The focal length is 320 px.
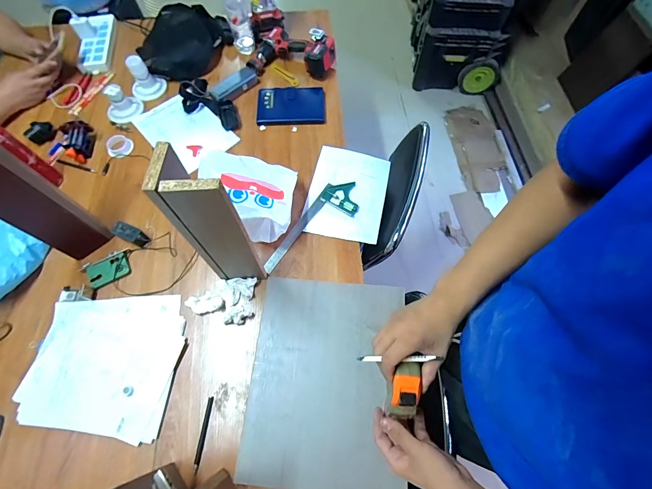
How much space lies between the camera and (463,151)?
1780 millimetres

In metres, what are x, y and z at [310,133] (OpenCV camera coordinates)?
(-0.047, -0.338, 0.966)

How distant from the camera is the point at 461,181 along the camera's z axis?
171.6 centimetres

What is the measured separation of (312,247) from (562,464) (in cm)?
62.9

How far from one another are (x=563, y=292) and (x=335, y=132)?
83.3cm

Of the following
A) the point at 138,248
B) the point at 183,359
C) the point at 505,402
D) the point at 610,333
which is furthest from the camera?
the point at 138,248

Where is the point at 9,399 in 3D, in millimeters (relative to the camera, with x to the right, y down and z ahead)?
(-669, 328, 672)

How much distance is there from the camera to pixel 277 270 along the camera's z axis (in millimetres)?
785

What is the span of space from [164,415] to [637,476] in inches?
29.29

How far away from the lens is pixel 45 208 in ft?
2.165

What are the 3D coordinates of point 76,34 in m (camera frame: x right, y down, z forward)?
(-0.829, -0.697, 1.055)

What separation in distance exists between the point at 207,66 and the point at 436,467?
47.90 inches

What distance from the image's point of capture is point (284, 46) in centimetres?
105.9

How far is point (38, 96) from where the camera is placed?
1.003 meters

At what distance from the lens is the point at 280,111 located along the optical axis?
967mm

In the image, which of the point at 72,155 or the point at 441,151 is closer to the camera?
the point at 72,155

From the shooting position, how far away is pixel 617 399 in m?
0.207

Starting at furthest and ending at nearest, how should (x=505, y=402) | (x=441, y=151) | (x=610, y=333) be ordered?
(x=441, y=151), (x=505, y=402), (x=610, y=333)

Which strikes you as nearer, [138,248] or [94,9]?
[138,248]

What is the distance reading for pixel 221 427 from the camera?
2.135 feet

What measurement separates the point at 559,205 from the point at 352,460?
56.2cm

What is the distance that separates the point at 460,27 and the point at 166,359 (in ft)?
6.344

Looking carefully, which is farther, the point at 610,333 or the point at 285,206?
the point at 285,206
